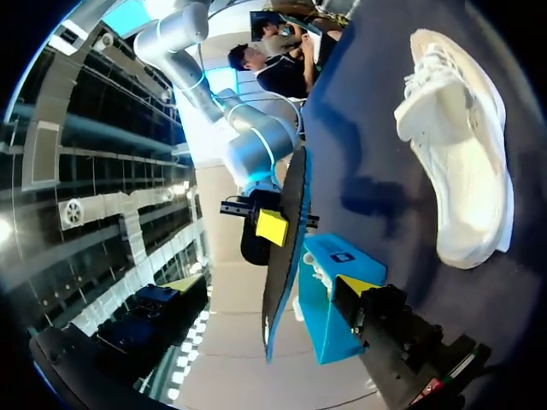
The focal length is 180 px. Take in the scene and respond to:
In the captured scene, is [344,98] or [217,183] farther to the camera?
[217,183]

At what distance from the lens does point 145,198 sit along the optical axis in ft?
14.237

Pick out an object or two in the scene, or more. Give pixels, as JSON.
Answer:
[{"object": "shoe", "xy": [461, 145]}, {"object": "insole", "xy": [286, 248]}]

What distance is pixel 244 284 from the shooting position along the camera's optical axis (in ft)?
8.265

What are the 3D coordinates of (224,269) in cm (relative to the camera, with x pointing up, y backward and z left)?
(-95.1, -268.3, 74.7)

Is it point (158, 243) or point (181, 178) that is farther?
point (181, 178)

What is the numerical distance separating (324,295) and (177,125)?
7353 millimetres

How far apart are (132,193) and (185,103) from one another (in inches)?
145.39

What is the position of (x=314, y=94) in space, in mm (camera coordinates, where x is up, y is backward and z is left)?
(511, -669, -192)

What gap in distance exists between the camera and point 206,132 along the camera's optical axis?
5.768 ft

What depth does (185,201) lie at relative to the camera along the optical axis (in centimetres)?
670.0

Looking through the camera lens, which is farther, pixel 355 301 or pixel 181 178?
pixel 181 178

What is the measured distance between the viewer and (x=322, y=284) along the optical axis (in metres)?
0.700

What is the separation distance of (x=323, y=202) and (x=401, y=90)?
1.915 feet

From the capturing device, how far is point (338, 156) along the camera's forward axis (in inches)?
22.23

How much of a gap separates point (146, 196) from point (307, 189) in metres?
5.670

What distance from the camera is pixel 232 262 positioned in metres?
2.765

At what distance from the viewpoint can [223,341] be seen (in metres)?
1.651
